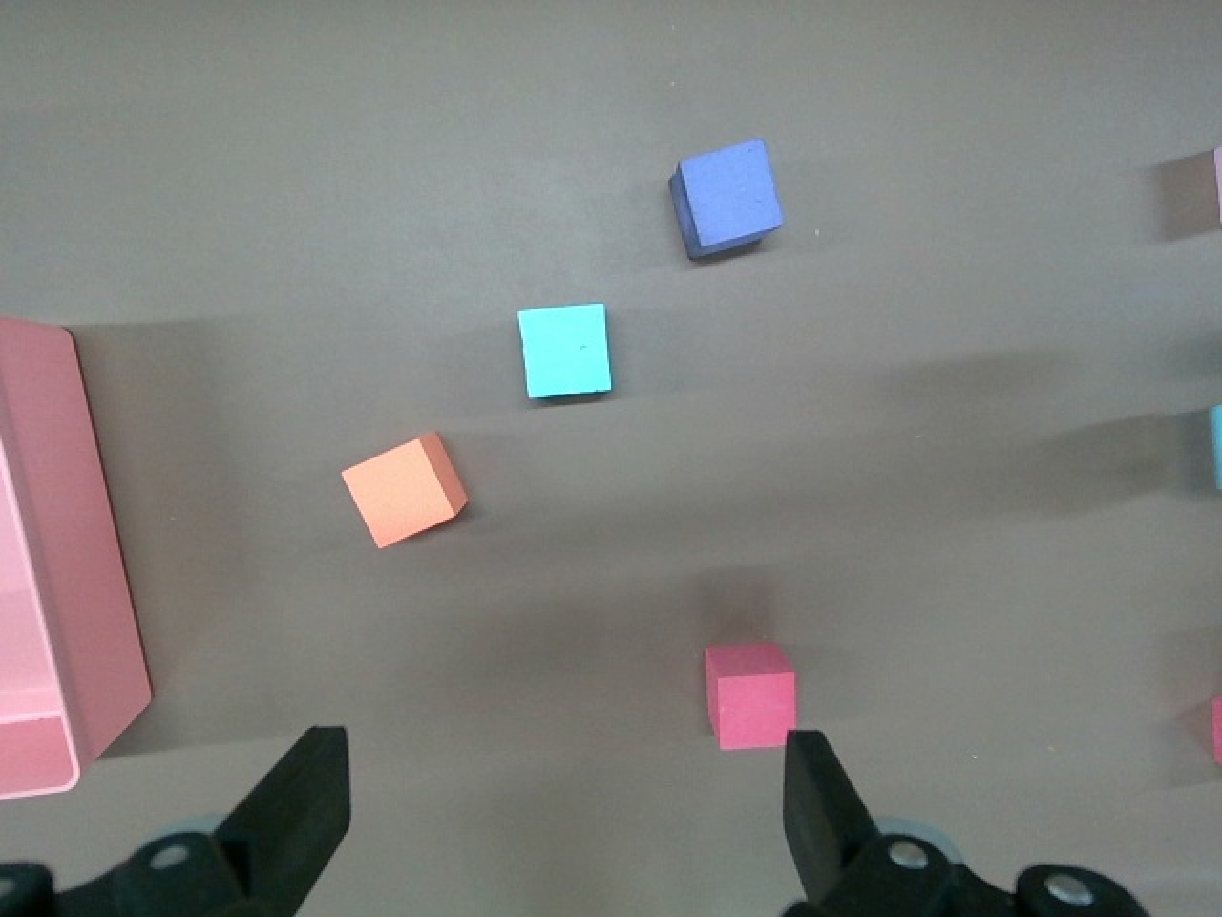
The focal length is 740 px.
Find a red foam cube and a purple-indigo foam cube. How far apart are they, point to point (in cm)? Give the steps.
Red foam cube: at (749, 679), depth ≈ 54.6 cm
Purple-indigo foam cube: at (722, 190), depth ≈ 49.2 cm
Gap across the image ≈ 34.2 cm
Depth gap = 54.6 - 49.2 = 5.4 cm
Straight-line distance = √(gap across the image² + depth gap²) = √(34.2² + 5.4²) = 34.6 cm
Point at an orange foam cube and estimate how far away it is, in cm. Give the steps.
Position in the image: (405, 488)
Opposite edges: (360, 511), (452, 469)
Apparent size = √((452 - 360)² + (511 - 469)²) = 101 px
Real size ≈ 7.0 cm
Depth = focal length × real size / apparent size = 740 × 7.0 / 101 = 51.3 cm
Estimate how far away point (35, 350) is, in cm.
49.3
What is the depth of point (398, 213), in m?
0.541
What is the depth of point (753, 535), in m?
0.592
